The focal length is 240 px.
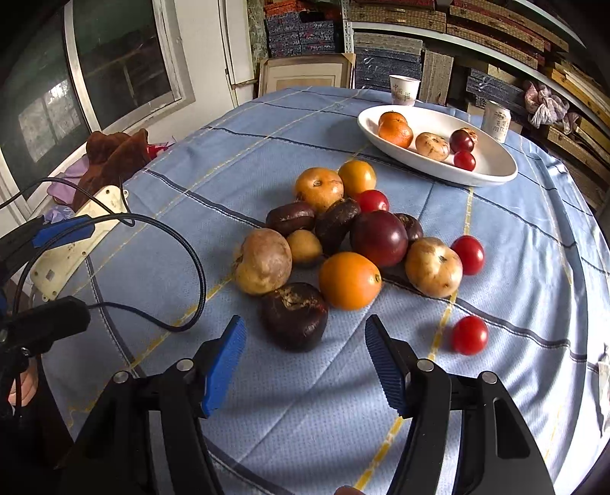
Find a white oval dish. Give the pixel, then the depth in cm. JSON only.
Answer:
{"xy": [492, 159], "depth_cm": 26.2}

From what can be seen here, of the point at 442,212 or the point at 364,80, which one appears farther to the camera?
the point at 364,80

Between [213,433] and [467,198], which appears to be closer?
[213,433]

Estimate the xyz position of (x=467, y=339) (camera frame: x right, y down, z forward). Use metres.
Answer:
(0.099, 0.049, 0.114)

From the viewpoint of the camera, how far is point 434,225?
197 millimetres

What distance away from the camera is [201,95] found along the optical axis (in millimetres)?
1043

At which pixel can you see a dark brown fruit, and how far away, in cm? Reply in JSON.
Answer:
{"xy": [294, 315], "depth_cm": 13.3}

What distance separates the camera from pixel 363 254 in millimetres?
147

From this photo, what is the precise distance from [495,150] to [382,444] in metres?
0.425

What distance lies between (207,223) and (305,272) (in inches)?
4.71

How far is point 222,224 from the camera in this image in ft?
0.723

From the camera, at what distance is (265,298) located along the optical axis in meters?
0.144

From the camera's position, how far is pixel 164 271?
18.6 centimetres

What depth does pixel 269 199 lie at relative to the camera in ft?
0.782

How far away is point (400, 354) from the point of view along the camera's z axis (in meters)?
0.081

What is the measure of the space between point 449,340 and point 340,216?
116 millimetres

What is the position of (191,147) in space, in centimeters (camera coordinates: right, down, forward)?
(-20.6, -20.3, 35.1)

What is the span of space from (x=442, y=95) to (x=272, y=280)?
1.446m

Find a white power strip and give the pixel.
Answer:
[78, 246]

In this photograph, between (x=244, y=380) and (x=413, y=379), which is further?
(x=244, y=380)
